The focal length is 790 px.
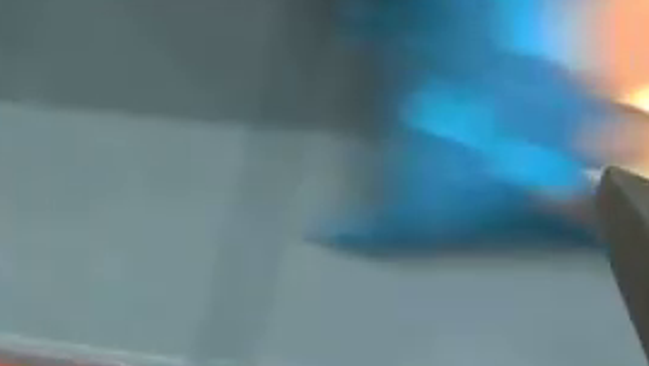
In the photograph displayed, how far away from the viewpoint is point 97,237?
0.885 feet

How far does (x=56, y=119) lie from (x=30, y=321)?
0.115 m

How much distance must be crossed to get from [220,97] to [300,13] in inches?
3.59

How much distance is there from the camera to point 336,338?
0.790ft

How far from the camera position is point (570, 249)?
282mm

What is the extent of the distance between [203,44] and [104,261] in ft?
0.504

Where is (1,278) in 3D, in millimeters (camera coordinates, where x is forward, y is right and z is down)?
(251, -106, 31)

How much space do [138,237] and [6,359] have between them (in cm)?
6.3

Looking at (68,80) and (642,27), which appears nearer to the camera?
(642,27)

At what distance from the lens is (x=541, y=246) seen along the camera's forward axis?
28.2cm

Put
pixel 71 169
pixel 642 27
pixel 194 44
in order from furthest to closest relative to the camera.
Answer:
pixel 194 44, pixel 71 169, pixel 642 27

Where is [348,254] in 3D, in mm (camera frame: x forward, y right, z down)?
(271, 8, 24)

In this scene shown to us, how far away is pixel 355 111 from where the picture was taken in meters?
0.342

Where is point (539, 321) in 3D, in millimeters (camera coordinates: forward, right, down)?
(254, 66, 43)

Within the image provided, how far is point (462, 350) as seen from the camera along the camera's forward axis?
0.242 meters

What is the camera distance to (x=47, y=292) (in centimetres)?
24.8

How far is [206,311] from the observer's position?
246 millimetres

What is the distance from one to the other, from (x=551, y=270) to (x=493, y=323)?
34 mm

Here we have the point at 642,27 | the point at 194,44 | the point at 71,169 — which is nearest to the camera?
the point at 642,27

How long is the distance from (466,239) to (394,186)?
3.4 cm

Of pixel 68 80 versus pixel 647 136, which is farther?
pixel 68 80

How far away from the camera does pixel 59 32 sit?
38.4 cm

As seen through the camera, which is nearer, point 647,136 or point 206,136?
point 647,136
